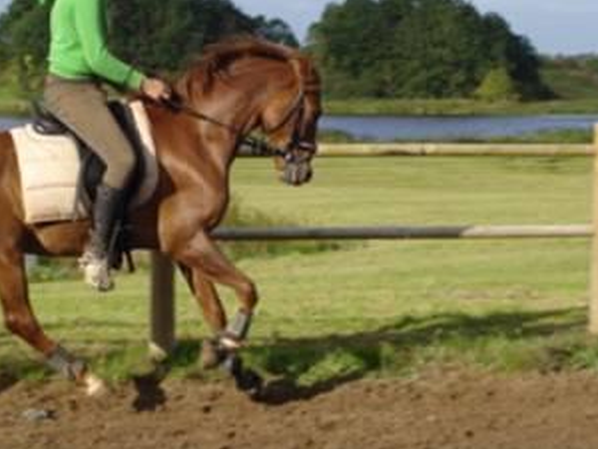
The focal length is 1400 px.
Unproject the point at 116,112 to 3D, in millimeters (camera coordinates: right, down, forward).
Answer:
(-999, -612, 7586)

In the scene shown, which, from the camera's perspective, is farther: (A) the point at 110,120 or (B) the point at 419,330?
(B) the point at 419,330

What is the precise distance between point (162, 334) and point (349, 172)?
17.9m

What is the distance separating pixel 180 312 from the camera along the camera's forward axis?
37.4 ft

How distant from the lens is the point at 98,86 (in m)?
7.52

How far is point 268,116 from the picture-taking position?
7.89 meters

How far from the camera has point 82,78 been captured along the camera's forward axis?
24.4ft

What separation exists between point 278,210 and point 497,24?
28.0 m

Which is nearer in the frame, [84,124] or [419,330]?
[84,124]

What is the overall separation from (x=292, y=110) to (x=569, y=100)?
1461 inches

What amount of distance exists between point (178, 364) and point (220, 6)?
2484 mm

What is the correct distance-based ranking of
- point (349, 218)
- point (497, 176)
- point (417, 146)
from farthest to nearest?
point (497, 176) → point (349, 218) → point (417, 146)

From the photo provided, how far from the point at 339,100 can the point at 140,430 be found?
1062 inches

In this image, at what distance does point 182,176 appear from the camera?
25.1 ft

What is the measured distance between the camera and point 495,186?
24.3m

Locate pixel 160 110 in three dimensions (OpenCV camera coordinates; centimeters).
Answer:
(-78, -64, 778)

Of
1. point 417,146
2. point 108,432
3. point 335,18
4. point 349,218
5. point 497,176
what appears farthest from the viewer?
point 335,18

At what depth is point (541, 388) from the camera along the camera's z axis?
825cm

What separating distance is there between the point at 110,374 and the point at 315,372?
4.02 feet

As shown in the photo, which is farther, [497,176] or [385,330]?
[497,176]

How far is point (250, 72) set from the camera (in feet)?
26.1

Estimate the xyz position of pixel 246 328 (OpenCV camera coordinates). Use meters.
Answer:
(-0.29, 0.56, 7.57)

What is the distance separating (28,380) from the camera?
802 cm
